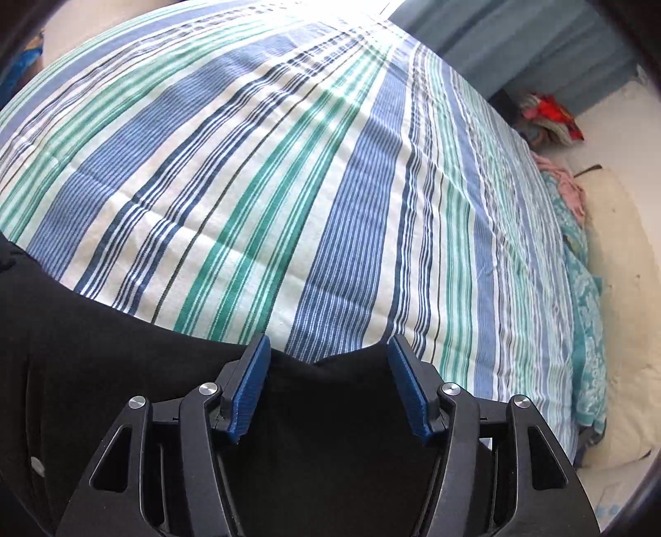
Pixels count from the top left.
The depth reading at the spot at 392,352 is 11.3 centimetres.
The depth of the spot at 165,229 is 13.8 centimetres.
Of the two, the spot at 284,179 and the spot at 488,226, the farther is the spot at 488,226.
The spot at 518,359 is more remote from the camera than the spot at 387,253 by 8.8 centimetres.
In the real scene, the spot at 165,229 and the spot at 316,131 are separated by 17.1 centimetres, point to point.
